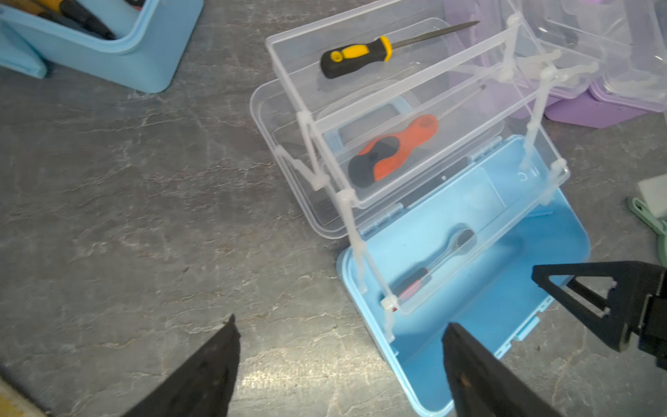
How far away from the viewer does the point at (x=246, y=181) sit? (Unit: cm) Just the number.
26.8

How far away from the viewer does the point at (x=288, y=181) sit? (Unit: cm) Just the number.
27.9

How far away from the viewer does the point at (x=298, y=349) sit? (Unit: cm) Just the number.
25.0

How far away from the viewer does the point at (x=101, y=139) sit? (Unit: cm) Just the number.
24.4

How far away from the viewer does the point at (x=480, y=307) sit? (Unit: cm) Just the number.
28.3

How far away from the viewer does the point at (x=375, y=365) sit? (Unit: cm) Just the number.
26.5

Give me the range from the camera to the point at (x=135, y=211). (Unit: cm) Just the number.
23.9

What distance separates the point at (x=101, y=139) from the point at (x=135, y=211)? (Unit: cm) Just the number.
8.0

